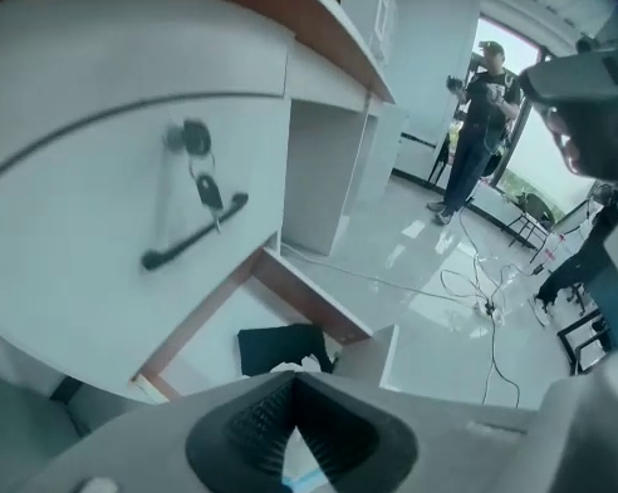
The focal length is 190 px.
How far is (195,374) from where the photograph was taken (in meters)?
0.238

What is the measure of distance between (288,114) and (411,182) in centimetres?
276.5

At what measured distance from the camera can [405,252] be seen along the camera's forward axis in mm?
1135

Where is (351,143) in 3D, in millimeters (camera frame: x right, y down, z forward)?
(150, -364, 639)

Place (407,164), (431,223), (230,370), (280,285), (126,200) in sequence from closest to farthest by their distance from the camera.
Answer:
(126,200) < (230,370) < (280,285) < (431,223) < (407,164)

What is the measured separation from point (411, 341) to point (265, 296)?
25.86 inches

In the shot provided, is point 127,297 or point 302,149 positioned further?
point 302,149

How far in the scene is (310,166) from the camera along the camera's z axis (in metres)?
0.750

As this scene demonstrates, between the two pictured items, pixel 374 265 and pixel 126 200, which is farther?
pixel 374 265

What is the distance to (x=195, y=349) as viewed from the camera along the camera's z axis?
26.4cm

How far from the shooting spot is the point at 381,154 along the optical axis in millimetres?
1338

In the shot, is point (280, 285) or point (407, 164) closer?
point (280, 285)

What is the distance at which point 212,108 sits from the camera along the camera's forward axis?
119mm

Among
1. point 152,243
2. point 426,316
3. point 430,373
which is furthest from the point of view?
point 426,316

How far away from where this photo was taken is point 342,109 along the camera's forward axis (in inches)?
22.96

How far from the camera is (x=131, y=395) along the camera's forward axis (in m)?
0.110

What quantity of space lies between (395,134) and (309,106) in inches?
35.18

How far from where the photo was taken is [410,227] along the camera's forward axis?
1.409 meters

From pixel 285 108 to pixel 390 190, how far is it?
204.7cm

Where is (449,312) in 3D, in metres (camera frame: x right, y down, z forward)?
(0.728, 0.314, 0.823)

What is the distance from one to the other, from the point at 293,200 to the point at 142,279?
81.3 cm

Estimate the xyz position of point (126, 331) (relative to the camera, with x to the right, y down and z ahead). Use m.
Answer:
(-0.142, 0.061, 0.098)

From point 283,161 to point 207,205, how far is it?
0.500ft
